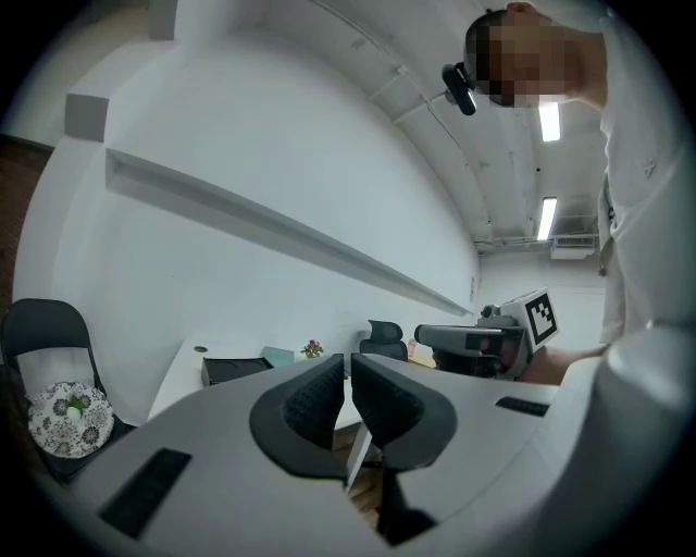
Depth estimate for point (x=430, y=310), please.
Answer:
6.8 ft
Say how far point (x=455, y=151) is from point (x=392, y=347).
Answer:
7.5 ft
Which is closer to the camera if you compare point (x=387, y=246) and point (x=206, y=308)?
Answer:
Point (x=206, y=308)
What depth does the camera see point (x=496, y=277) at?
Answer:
11.0 ft
